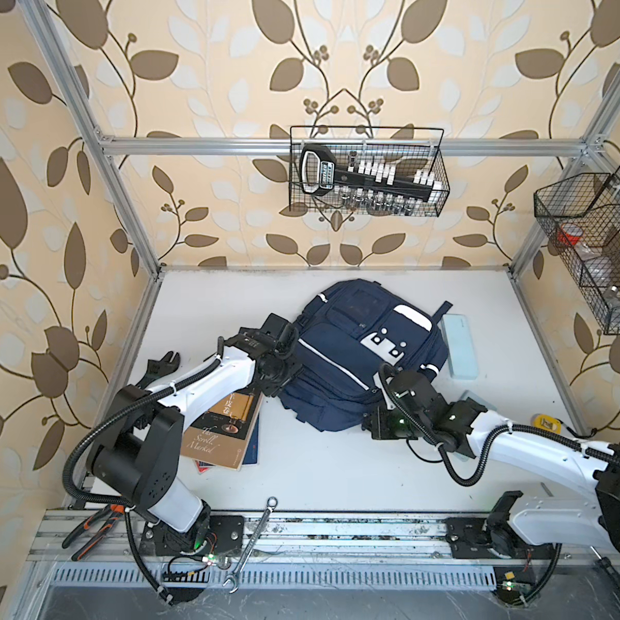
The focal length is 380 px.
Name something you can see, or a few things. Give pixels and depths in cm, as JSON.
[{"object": "dark blue book", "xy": [252, 449], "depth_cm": 85.1}, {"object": "black adjustable wrench", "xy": [168, 364], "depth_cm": 99.9}]
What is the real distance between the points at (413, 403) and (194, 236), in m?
0.828
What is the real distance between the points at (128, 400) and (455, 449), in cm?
48.9
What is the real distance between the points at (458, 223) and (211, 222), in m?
0.734
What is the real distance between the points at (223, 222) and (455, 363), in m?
0.764
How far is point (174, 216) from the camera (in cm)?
112.3
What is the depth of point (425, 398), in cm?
66.0
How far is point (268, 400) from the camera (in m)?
0.936
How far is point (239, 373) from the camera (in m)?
0.594
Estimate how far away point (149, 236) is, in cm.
118.5
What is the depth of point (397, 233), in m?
1.154
